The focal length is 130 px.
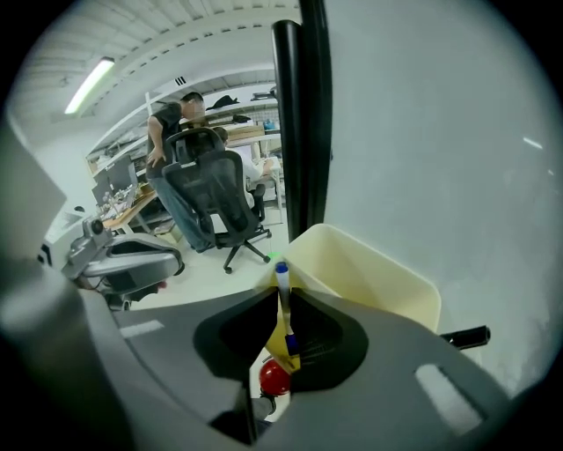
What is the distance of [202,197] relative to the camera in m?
0.77

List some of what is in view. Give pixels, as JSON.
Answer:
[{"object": "marker", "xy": [286, 308]}, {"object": "cream bin", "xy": [369, 277]}]

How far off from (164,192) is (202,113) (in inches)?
42.39

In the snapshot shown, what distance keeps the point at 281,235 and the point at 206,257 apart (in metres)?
0.91

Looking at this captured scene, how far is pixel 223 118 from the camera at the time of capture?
1440 mm

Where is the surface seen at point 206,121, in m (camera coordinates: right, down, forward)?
(-1.020, -1.381, 1.368)

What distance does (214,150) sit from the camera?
58.1 centimetres

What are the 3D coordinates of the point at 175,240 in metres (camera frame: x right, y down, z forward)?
(-1.409, 0.212, 1.465)

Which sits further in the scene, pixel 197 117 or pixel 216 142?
pixel 197 117

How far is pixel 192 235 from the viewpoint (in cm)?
119.9

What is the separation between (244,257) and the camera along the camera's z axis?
1327mm

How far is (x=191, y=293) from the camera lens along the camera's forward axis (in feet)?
3.45

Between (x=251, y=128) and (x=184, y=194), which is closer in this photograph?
(x=184, y=194)

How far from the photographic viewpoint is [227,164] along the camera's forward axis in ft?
2.06

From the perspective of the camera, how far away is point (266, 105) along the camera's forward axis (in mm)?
1298

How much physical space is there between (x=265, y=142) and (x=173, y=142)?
1183 mm

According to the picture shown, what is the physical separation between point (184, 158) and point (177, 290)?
129.5 centimetres

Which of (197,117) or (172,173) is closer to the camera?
(172,173)
